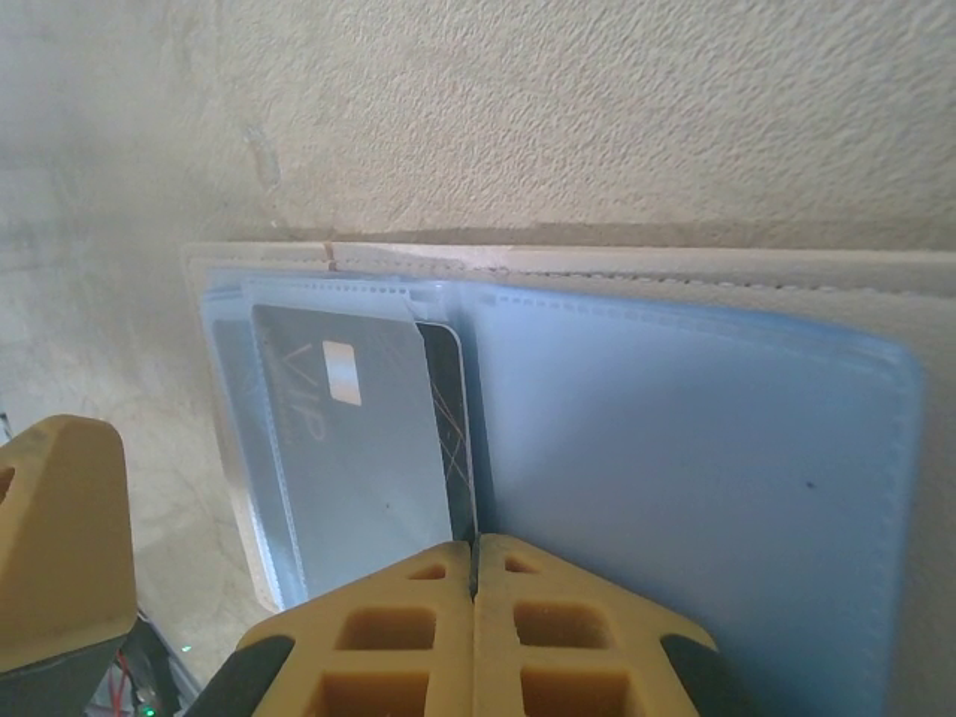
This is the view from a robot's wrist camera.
Which side should I shove the card holder @ (687, 448) from, right or left, so it slides out of the frame across the more distant side edge?
1) right 2) left
-> 1
Pulling the card holder @ (687, 448) to centre it in the picture: is the leading edge its left or right side?
1) left 2) right
-> 1
